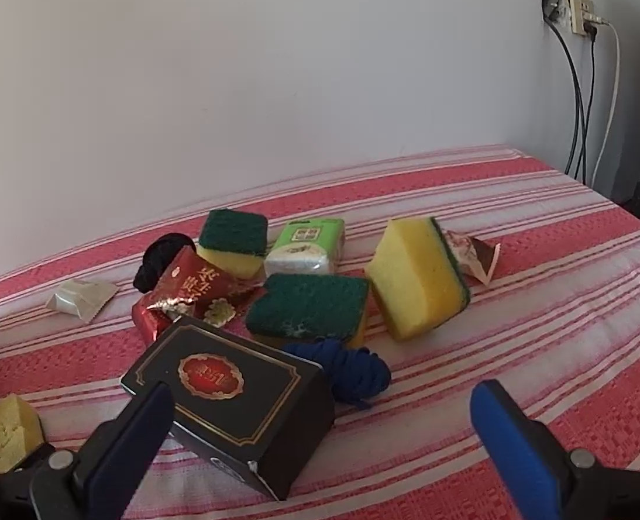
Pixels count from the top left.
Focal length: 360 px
[request] How far is the surface at (224, 311) from the surface at (54, 162)? Reply in plain English.
[reply] About 12.8 inches apart.
[request] Quick one: depth of the surface at (346, 350)? Reply in plain English.
[reply] It's 6.9 inches away.
[request] Report the point-to-point distance between the surface at (81, 303) and the surface at (447, 263). Reply in plain English.
[reply] Around 11.5 inches.
[request] Out of the surface at (447, 263) and the surface at (224, 311), which is closer in? Reply in plain English.
[reply] Pretty sure it's the surface at (447, 263).
[request] Can you tell how far the surface at (389, 406) is from the camera? Reply in plain English.
[reply] It's roughly 7.1 inches from the lens.
[request] At what distance from the camera does the surface at (441, 341) appear? Reply in plain English.
[reply] 8.4 inches.
